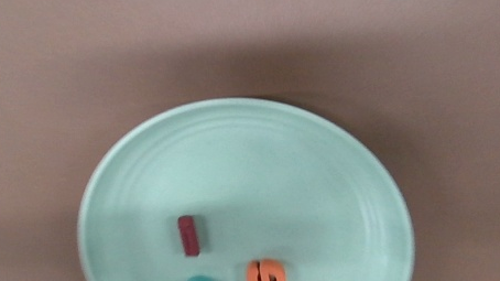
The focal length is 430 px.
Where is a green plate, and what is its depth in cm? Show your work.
Pixel: (274, 182)
Edge pixels: (78, 241), (412, 241)
Span in pixels = 412 - 78 = 334 px
Physical span ~ 19.3 cm
Depth = focal length * physical span / span in pixels = 430 * 19.3 / 334 = 24.8 cm
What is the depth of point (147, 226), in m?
0.274
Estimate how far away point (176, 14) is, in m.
0.224
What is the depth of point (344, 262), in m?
0.264
